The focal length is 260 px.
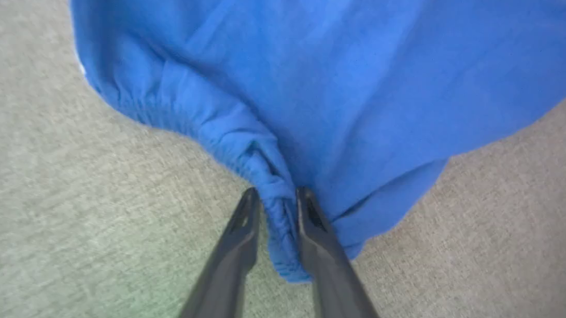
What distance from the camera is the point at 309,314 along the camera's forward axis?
0.108m

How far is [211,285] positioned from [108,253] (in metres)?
0.072

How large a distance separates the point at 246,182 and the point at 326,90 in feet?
0.198

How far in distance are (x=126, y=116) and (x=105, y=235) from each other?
0.177ft

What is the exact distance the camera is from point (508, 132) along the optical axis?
139mm

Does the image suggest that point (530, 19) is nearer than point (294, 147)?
No

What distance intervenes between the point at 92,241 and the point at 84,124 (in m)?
0.054

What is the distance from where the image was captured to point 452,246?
122 mm

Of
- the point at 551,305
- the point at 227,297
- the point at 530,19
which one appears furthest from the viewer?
the point at 530,19

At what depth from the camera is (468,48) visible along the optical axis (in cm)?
14.4

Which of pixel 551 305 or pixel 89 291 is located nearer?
pixel 89 291

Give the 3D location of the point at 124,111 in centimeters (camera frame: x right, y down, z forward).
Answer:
(-7.1, -2.1, 11.4)

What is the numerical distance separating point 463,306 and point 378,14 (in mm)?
152

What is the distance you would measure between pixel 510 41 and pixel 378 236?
0.148 metres

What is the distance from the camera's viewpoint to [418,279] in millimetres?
116

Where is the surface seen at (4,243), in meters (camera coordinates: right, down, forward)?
(-0.116, 0.035, 0.101)

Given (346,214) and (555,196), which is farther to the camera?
(555,196)

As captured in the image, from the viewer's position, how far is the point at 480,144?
0.134 m

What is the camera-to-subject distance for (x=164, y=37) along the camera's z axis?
0.121m

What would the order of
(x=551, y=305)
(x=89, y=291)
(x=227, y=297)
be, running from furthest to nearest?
(x=551, y=305) → (x=89, y=291) → (x=227, y=297)

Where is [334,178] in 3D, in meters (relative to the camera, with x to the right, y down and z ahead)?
(0.024, 0.009, 0.118)

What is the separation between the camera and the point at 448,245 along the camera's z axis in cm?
12.2

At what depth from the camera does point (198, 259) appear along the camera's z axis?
0.108 m
